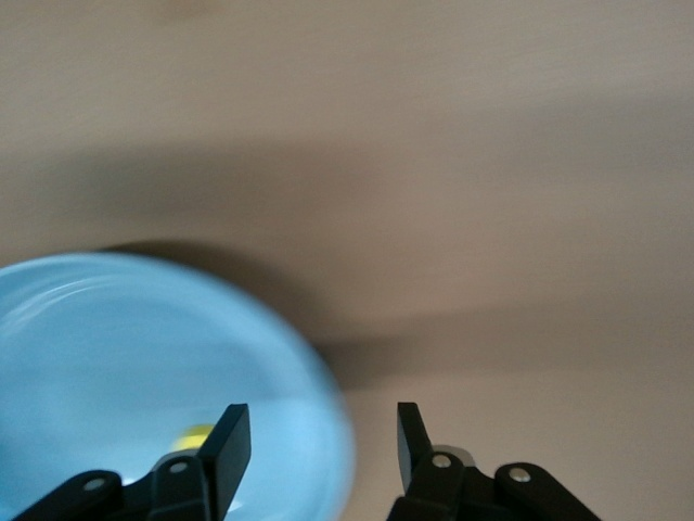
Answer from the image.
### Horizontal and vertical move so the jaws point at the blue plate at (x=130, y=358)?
left: 94 millimetres, then up: 15 millimetres

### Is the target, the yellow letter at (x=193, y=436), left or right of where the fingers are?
left

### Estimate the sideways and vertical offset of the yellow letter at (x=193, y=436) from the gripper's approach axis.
left: 70 millimetres, then down: 29 millimetres

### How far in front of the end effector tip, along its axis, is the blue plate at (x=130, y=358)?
35 millimetres

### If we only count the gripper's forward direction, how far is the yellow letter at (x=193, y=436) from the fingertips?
46 millimetres

